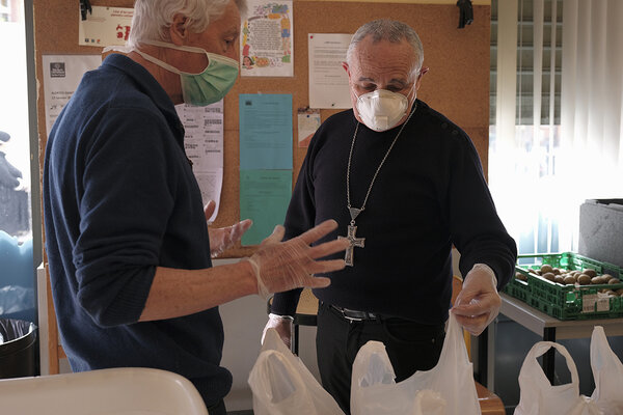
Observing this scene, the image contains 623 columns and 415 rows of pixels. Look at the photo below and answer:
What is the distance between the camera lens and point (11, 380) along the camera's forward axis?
750 millimetres

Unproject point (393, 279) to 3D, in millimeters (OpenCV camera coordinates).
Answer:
(208, 184, 1499)

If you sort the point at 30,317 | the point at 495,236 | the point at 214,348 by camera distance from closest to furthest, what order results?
the point at 214,348 < the point at 495,236 < the point at 30,317

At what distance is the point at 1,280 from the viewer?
3107 millimetres

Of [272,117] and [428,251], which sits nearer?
[428,251]

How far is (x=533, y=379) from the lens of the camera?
44.2 inches

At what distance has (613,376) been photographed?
3.84ft

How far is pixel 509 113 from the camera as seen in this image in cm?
326

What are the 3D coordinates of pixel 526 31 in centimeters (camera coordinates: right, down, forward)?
(120, -98, 329)

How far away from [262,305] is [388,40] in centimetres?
173

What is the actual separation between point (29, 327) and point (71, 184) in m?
2.32

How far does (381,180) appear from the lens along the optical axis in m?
1.55

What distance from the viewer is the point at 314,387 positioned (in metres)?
1.13

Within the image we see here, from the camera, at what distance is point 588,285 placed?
2.39 metres

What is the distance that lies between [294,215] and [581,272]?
164cm

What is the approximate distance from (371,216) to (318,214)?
20cm

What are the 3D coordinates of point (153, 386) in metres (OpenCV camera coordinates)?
(-0.21, 0.23, 0.76)

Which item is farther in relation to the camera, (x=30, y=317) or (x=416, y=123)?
(x=30, y=317)

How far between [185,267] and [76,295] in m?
0.18

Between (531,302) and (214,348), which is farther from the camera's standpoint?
(531,302)

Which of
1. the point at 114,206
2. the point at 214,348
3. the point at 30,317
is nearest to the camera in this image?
the point at 114,206

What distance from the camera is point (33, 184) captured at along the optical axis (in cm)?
297

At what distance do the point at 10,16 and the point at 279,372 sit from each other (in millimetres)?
2744
